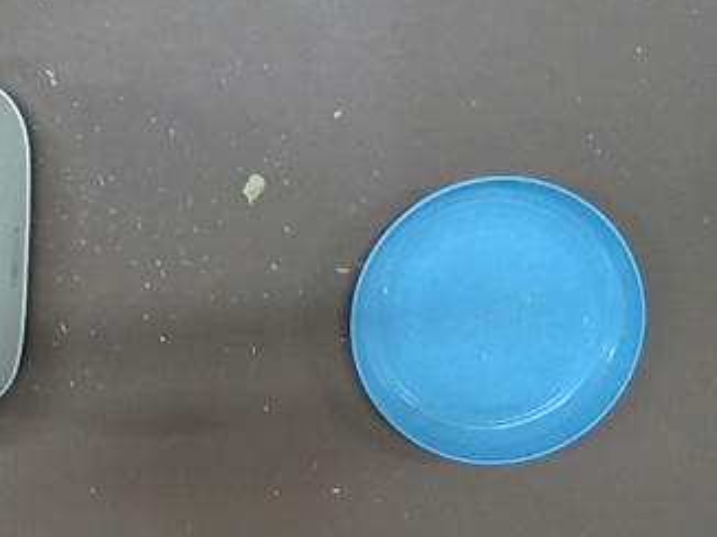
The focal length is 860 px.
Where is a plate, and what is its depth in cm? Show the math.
Pixel: (500, 293)
Edges: (350, 320), (645, 320)
Size in the image = 645 - 350 = 295 px
Physical size ≈ 19.9 cm
Distance from the camera = focal length * physical size / size in the image = 860 * 19.9 / 295 = 58.0 cm
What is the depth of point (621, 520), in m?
0.615
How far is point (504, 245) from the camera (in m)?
0.583
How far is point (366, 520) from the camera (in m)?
0.620
